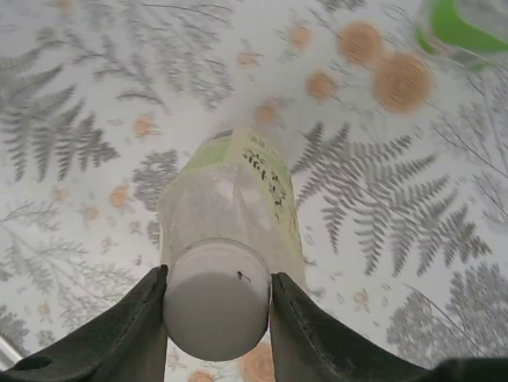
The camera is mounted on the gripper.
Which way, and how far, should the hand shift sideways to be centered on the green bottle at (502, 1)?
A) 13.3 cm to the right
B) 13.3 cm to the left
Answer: A)
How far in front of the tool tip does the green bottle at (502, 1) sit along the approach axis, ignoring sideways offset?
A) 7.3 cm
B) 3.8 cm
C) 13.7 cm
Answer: C)
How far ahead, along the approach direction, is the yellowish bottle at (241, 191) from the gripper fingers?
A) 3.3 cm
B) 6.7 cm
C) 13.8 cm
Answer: A)
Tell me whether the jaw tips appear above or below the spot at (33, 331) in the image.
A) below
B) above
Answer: B)
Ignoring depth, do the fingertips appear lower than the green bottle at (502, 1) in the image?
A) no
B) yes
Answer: B)
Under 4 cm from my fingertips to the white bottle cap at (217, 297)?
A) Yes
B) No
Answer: A)
